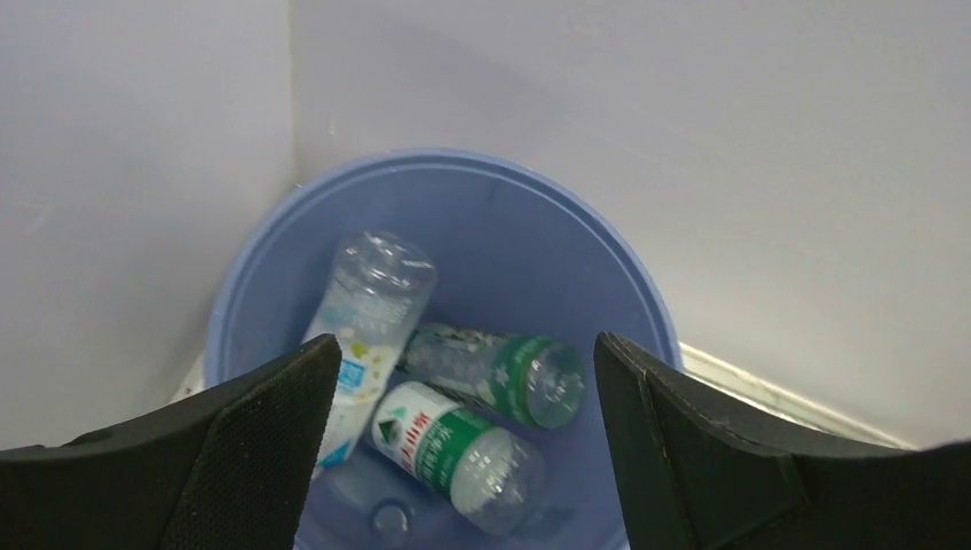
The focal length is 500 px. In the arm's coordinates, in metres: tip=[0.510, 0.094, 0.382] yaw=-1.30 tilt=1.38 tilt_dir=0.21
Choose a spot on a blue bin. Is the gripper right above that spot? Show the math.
Blue bin: at (541, 269)
Going straight down, the gripper lands at: (358, 475)
Gap right in the picture ≈ 0.096 m
Gap up in the picture ≈ 0.120 m
Picture right, in the arm's axes = (cos(yaw), sin(yaw)) = (cos(-1.30), sin(-1.30)) = (0.267, -0.964)
Picture up, in the arm's axes = (-sin(yaw), cos(yaw)) = (0.964, 0.267)
Move = gap right · picture right + gap up · picture up = 0.096 · (0.267, -0.964) + 0.120 · (0.964, 0.267) = (0.141, -0.061) m
Target = tip + move = (0.510, 0.094) + (0.141, -0.061) = (0.651, 0.033) m
Length of the move = √(0.141² + (-0.061)²) = 0.154 m
Lined up (within 0.02 m)? 0.154 ≥ 0.02, so no
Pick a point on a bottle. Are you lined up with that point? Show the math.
Bottle: at (507, 372)
Going straight down, the gripper lands at: (358, 475)
Gap right in the picture ≈ 0.078 m
Gap up in the picture ≈ 0.050 m
Picture right, in the arm's axes = (cos(yaw), sin(yaw)) = (cos(-1.30), sin(-1.30)) = (0.267, -0.964)
Picture up, in the arm's axes = (-sin(yaw), cos(yaw)) = (0.964, 0.267)
Move = gap right · picture right + gap up · picture up = 0.078 · (0.267, -0.964) + 0.050 · (0.964, 0.267) = (0.069, -0.062) m
Target = tip + move = (0.510, 0.094) + (0.069, -0.062) = (0.579, 0.032) m
Length of the move = √(0.069² + (-0.062)²) = 0.093 m
Lined up (within 0.02 m)? 0.093 ≥ 0.02, so no
